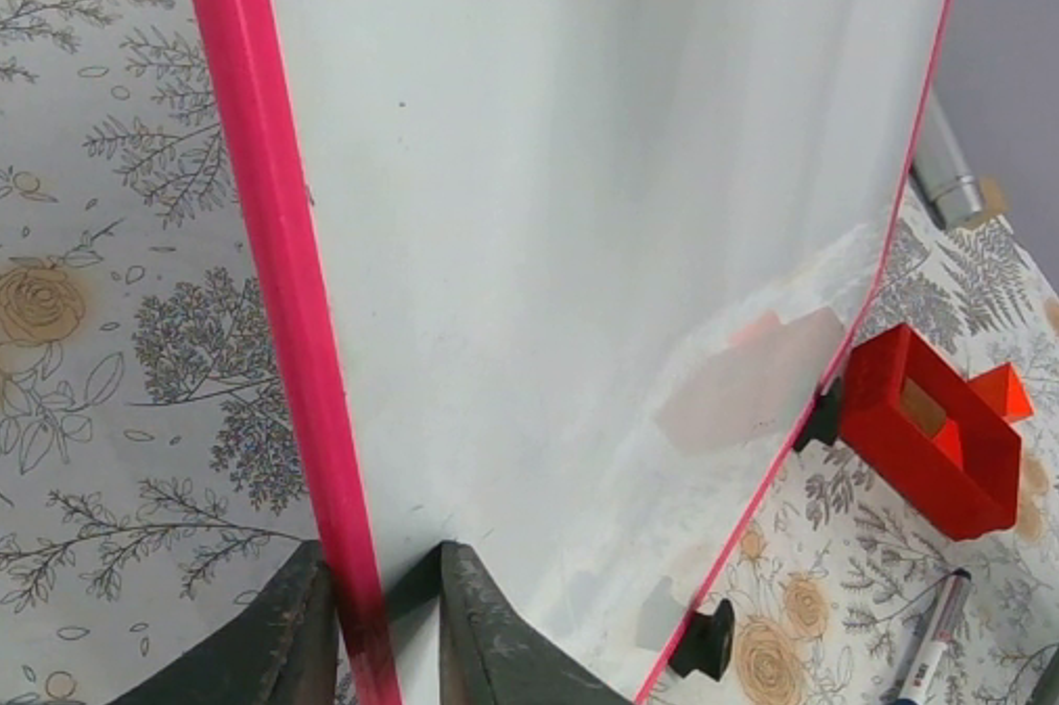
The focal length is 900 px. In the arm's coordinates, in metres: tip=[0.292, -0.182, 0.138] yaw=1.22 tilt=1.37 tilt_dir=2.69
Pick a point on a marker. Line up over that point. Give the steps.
Marker: at (913, 691)
Going straight down, the gripper lands at: (384, 564)
Gap right in the image: about 0.329 m
Gap up in the image: about 0.036 m (measured in the arm's xy plane; from this camera angle, the point appears below the landing spot)
Image right, in the arm's axes = (cos(yaw), sin(yaw)) = (cos(1.22), sin(1.22)) = (0.344, 0.939)
Image up, in the arm's axes = (-sin(yaw), cos(yaw)) = (-0.939, 0.344)
Move = gap right * image right + gap up * image up = 0.329 * (0.344, 0.939) + 0.036 * (-0.939, 0.344) = (0.079, 0.321) m
Target = tip + move = (0.292, -0.182) + (0.079, 0.321) = (0.371, 0.139) m
Length of the move = sqrt(0.079^2 + 0.321^2) = 0.331 m
Lined up before the move (within 0.02 m)? 0.331 >= 0.02, so no
